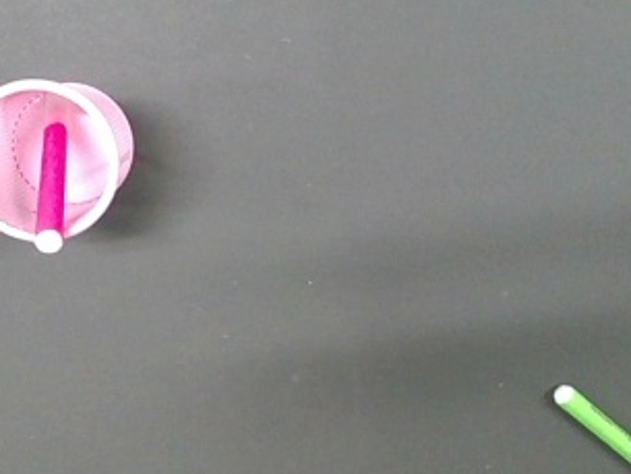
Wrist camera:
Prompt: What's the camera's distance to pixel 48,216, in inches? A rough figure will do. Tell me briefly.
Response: Close to 17 inches.

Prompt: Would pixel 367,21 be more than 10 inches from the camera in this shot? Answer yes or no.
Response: yes

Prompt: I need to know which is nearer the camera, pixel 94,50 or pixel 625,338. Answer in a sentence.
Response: It's pixel 94,50.

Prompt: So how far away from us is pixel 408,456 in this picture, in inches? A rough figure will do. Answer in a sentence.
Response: That's 24 inches.

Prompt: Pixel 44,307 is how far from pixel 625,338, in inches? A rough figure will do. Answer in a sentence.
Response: I'd say 16 inches.

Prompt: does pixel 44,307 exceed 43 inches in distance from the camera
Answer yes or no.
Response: no

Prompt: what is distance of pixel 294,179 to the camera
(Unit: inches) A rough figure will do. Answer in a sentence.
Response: It's 22 inches away.

